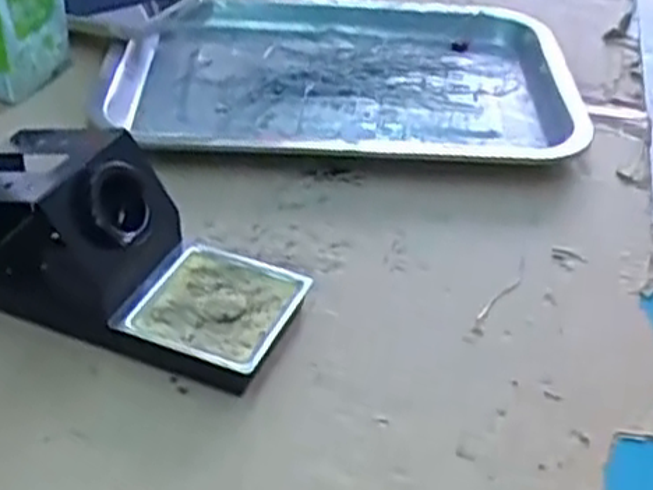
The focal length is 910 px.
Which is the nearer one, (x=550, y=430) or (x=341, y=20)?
(x=550, y=430)

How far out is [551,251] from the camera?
48.9 centimetres

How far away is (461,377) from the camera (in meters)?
0.424

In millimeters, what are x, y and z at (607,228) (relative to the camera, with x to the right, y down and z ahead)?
(157, -9, 503)

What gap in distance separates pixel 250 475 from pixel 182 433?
0.129 ft

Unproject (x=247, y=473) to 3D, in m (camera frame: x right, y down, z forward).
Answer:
(-0.032, 0.093, 0.367)

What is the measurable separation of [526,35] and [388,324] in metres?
0.310

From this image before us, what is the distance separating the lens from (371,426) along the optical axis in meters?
0.394

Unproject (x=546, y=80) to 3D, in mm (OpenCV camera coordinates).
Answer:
(146, -109, 598)

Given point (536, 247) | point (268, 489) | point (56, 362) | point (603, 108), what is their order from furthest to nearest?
point (603, 108) → point (536, 247) → point (56, 362) → point (268, 489)

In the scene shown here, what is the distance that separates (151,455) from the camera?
37.8cm

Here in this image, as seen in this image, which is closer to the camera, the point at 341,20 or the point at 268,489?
the point at 268,489

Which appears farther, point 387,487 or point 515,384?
point 515,384

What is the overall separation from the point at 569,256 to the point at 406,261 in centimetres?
8.9

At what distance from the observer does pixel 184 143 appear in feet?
1.784

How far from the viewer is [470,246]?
490 mm

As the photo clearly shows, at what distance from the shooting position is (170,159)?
53.2 centimetres

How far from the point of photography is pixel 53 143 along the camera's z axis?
0.437 metres

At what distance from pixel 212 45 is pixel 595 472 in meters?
0.409

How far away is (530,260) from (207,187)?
0.186 meters

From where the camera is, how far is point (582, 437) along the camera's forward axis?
391 millimetres

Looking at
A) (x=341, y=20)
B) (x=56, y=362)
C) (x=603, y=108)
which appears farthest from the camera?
(x=341, y=20)

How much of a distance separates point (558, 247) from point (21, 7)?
35.7cm
